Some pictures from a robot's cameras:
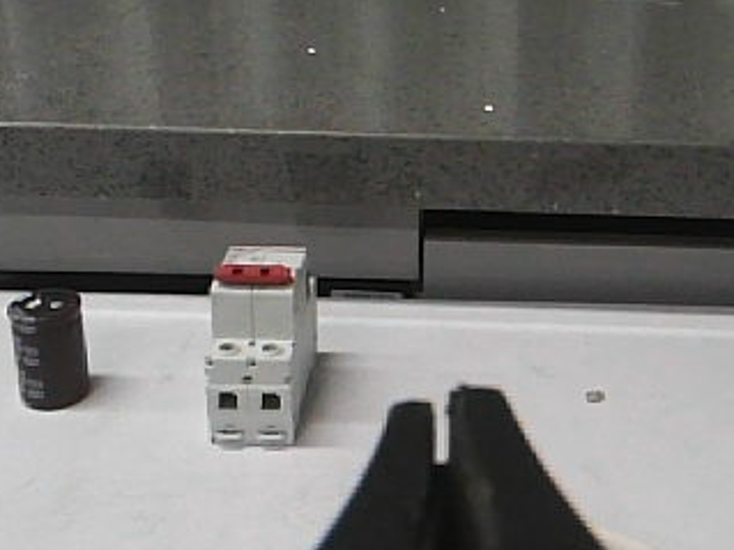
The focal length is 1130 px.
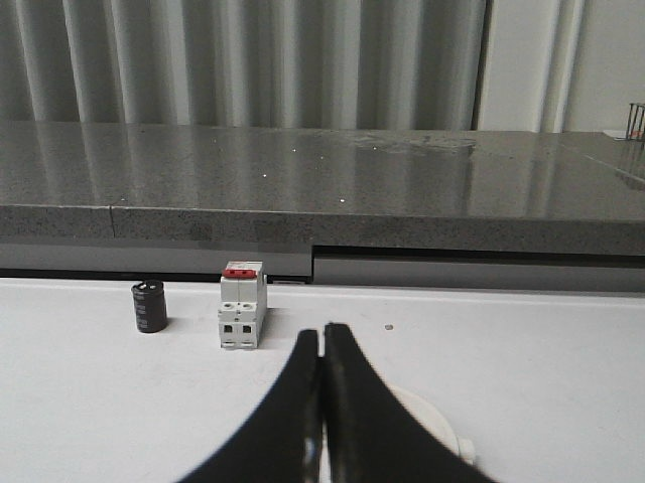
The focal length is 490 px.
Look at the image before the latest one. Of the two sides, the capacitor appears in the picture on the left.
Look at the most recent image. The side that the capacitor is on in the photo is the left.
